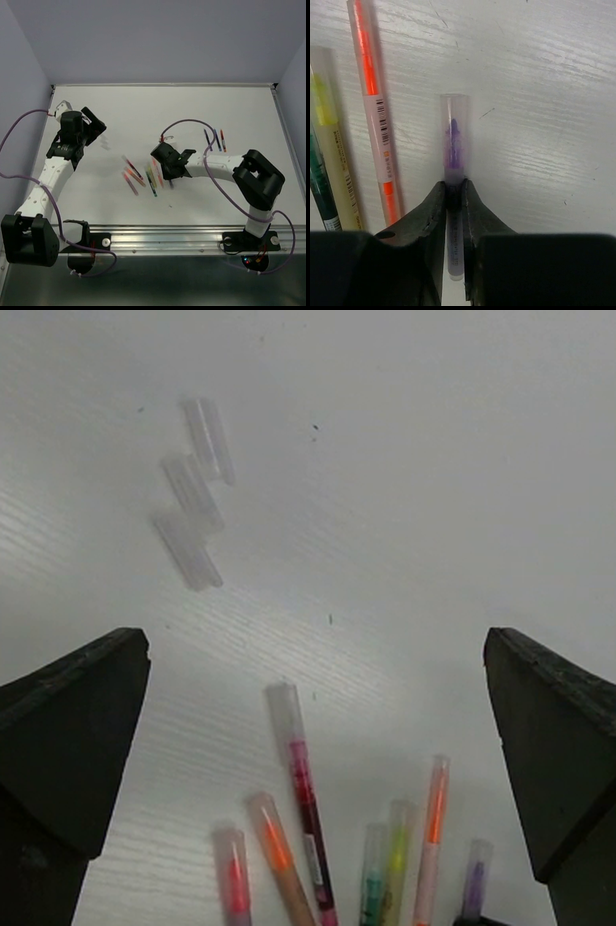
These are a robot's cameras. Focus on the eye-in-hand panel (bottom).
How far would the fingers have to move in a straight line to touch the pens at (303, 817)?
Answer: 220 mm.
